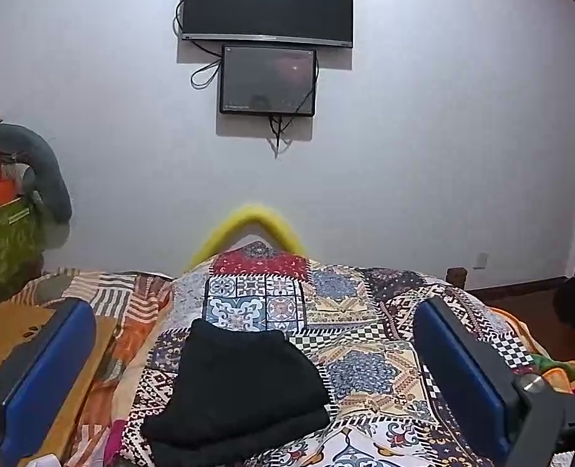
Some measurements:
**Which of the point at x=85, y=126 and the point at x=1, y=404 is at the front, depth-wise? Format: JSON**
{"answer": "point at x=1, y=404"}

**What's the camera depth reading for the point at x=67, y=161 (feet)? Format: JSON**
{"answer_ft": 4.9}

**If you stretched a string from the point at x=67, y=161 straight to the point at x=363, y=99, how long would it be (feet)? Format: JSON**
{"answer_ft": 4.5}

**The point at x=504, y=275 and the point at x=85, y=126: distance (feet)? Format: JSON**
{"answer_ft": 7.8}

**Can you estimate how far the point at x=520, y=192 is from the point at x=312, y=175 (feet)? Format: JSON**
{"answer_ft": 4.1}

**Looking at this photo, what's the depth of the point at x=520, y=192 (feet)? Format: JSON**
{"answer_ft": 6.2}

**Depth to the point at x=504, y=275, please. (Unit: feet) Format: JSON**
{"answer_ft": 6.7}

